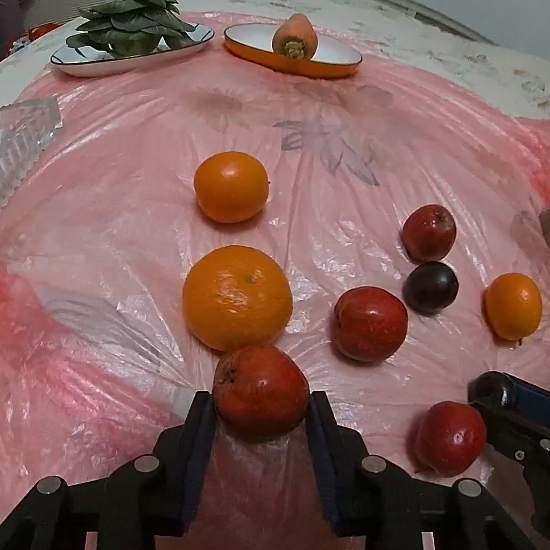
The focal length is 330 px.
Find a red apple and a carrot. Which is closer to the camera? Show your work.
Red apple: pixel (261, 392), depth ~ 10.2 cm
Carrot: pixel (295, 33), depth ~ 24.5 cm
Comparison: 10.2 < 24.5
Answer: red apple
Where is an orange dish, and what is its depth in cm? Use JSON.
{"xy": [290, 65], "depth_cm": 26.6}
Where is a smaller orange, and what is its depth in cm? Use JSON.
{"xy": [230, 185], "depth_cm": 14.7}
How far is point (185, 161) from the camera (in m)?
0.175
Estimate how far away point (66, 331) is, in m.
0.123
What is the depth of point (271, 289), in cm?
12.5
